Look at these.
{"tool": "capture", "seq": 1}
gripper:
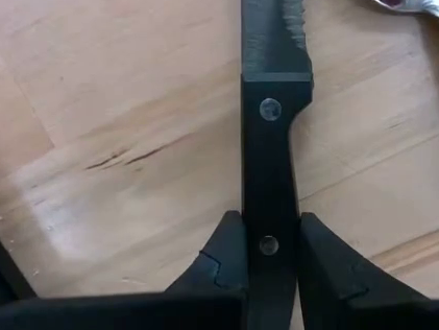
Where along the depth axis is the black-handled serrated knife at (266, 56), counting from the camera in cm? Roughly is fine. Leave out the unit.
9
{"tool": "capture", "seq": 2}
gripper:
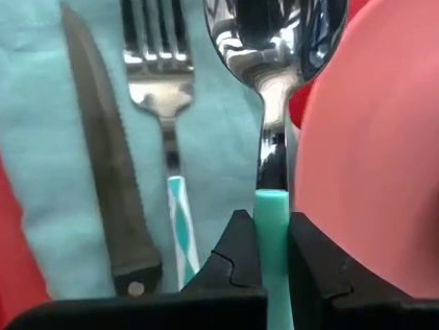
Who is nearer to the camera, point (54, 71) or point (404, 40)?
point (54, 71)
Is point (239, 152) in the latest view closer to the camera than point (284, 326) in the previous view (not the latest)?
nope
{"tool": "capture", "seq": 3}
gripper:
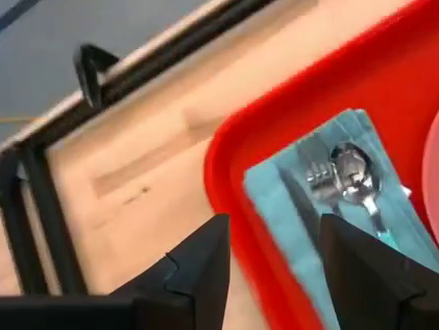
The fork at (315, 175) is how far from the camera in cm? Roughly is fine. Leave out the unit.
31
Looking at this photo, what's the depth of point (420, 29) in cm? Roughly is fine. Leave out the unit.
29
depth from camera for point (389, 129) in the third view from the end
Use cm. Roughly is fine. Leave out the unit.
9
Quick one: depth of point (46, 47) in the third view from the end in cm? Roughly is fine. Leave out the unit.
10
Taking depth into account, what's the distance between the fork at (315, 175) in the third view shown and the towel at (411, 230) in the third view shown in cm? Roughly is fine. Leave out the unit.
9
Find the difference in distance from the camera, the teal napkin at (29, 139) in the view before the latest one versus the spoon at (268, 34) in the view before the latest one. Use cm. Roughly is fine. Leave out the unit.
3
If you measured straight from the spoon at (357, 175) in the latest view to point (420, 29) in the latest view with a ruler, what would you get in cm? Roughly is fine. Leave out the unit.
14
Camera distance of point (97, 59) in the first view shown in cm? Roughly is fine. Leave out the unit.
10
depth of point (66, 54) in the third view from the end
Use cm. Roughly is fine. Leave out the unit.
10
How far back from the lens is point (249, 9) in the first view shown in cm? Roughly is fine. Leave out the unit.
9
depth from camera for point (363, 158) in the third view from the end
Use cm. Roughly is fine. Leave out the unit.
9
